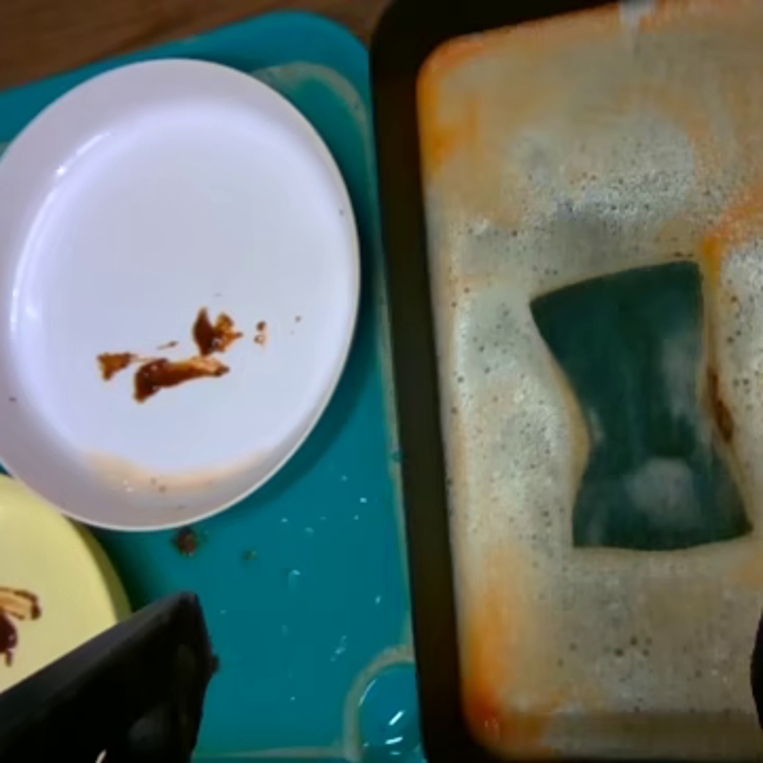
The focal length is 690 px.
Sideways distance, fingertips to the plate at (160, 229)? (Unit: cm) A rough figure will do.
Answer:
left 14
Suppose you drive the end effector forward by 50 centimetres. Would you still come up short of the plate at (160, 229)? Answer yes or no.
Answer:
No
